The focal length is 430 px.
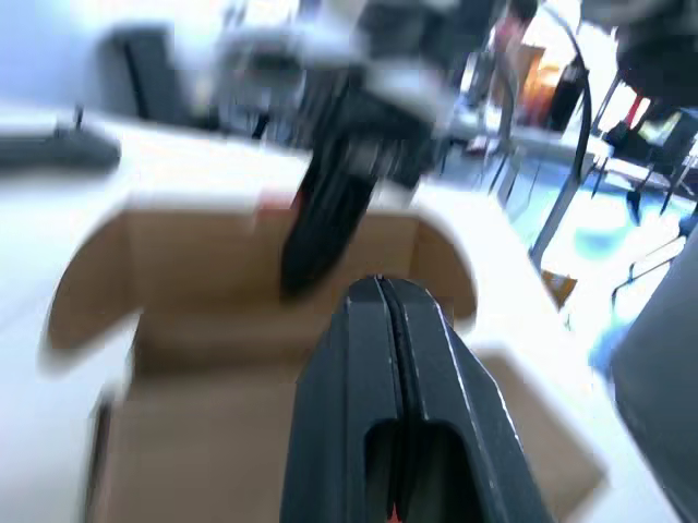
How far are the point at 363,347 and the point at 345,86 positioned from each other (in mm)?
136

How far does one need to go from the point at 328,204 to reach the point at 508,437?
16.4 cm

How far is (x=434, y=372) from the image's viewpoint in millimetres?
62

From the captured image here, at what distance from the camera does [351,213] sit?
0.701 feet

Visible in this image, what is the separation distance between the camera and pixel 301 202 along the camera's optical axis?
0.710 ft

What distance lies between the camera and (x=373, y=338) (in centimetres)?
6.6

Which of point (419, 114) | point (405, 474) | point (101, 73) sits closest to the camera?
point (405, 474)

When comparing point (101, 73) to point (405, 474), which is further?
point (101, 73)

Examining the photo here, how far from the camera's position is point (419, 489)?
0.199ft

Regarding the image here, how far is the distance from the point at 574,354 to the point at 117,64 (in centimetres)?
98.4

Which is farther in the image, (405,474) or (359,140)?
(359,140)

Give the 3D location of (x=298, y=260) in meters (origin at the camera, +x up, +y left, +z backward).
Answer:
(0.001, 0.027, -0.224)

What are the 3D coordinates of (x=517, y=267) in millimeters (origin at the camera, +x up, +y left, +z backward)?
(-4, -201, -515)

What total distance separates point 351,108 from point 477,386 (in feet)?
0.459

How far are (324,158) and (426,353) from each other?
0.153m

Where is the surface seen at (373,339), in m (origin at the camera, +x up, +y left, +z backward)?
(-0.012, -0.004, -0.066)

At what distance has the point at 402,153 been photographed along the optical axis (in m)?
0.199

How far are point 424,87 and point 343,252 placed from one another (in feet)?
0.298

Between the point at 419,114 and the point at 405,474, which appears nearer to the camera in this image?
the point at 405,474

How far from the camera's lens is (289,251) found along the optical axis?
22.5 centimetres

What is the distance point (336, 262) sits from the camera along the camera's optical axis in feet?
0.750

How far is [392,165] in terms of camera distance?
0.660 ft

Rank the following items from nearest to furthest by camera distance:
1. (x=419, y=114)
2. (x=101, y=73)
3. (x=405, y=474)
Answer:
(x=405, y=474), (x=419, y=114), (x=101, y=73)
